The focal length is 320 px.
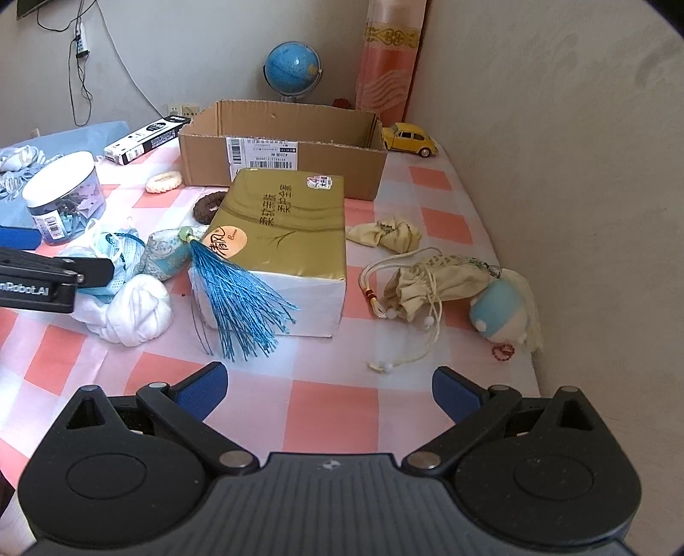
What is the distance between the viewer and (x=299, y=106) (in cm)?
37.6

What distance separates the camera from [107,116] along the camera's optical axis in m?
1.120

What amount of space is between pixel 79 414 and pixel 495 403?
0.123 m

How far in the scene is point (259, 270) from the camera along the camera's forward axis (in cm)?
17.6

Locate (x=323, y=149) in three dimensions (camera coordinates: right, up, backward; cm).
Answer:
(-0.9, 14.3, -29.6)

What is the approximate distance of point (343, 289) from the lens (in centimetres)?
18.4

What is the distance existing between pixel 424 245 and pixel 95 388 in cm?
29.0

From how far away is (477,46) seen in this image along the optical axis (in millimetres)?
347

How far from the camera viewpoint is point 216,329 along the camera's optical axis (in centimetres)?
19.0

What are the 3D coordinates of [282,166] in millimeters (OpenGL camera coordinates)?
(-53, 132, -312)

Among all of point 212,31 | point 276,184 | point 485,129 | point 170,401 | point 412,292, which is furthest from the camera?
point 212,31

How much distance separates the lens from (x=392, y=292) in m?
0.231

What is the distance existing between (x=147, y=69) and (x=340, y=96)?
0.895 m

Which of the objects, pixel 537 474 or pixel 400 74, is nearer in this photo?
pixel 537 474

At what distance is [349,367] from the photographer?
0.208m

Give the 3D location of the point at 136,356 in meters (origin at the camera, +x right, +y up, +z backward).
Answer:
(-0.138, -0.045, -0.191)

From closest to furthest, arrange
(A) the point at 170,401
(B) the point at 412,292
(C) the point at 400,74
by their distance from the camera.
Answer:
(A) the point at 170,401 → (B) the point at 412,292 → (C) the point at 400,74

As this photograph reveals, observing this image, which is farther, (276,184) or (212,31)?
(212,31)

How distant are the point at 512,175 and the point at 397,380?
25.6 centimetres

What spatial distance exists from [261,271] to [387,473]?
0.452 ft

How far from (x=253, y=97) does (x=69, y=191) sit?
1151 mm

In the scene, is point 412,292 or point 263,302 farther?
point 412,292

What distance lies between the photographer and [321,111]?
381mm
